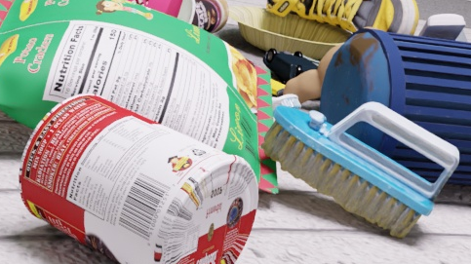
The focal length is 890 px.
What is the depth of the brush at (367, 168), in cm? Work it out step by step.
Opposite edges: (276, 106), (434, 198)
Physical size parallel to the image plane ≈ 13.7 cm
Size in pixels = √((434 - 276)² + (198 - 106)²) = 183 px
Distance from the camera = focal length × physical size / size in pixels = 890 × 13.7 / 183 = 66.6 cm
